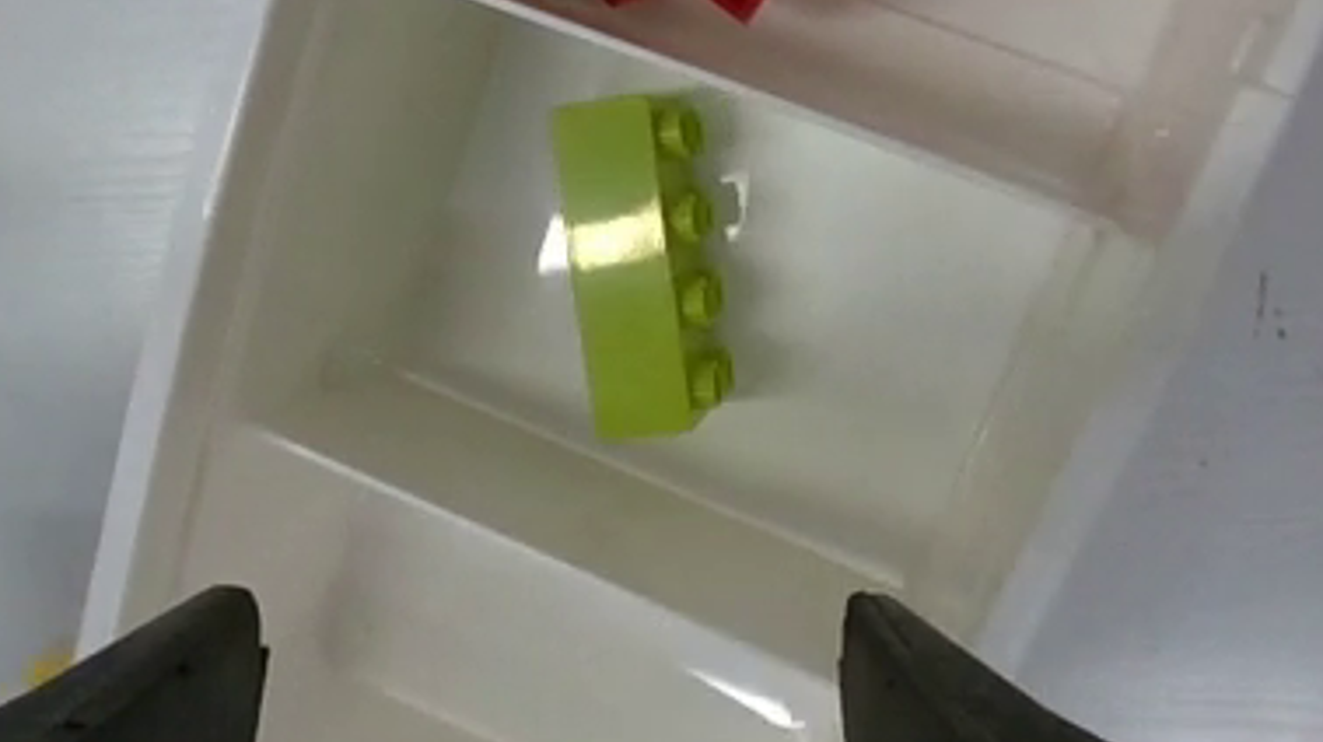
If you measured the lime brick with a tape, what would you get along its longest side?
6.4 centimeters
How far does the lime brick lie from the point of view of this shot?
25.6 centimeters
